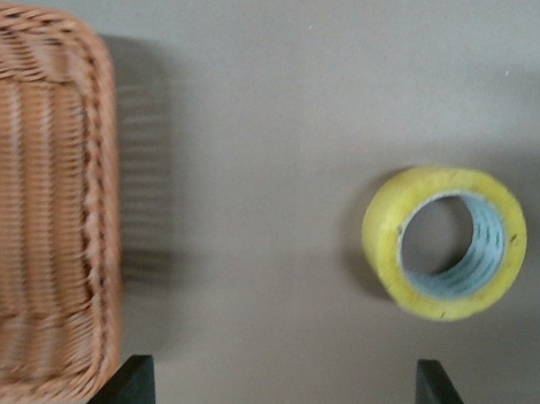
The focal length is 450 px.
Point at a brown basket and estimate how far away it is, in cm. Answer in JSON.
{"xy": [24, 199], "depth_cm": 31.9}
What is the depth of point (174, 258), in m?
0.34
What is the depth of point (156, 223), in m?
0.33
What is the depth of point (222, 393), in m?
0.37
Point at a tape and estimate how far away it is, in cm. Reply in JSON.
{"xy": [382, 237], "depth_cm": 30.6}
